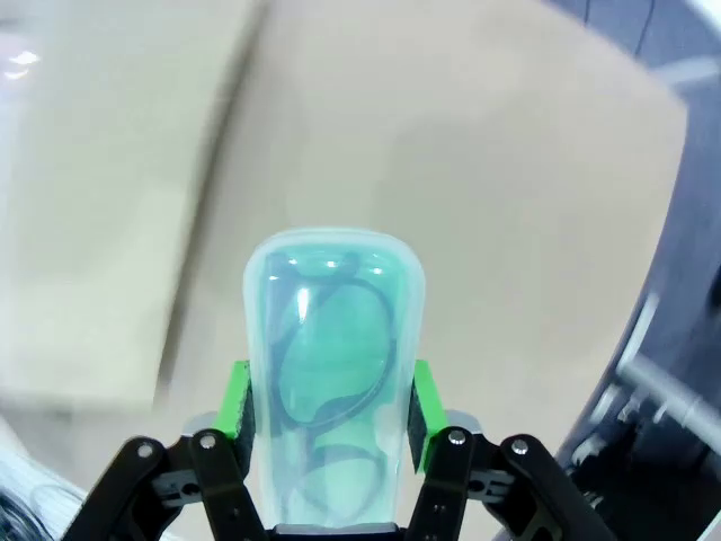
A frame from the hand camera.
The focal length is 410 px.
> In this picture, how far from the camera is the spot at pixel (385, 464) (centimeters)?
Roughly 14.3 cm
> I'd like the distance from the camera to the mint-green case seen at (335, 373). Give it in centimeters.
Roughly 13.2 cm
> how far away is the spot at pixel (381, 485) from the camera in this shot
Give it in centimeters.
Roughly 14.5 cm
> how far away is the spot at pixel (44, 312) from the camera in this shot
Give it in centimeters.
Roughly 20.7 cm
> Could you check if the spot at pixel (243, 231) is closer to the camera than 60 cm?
Yes
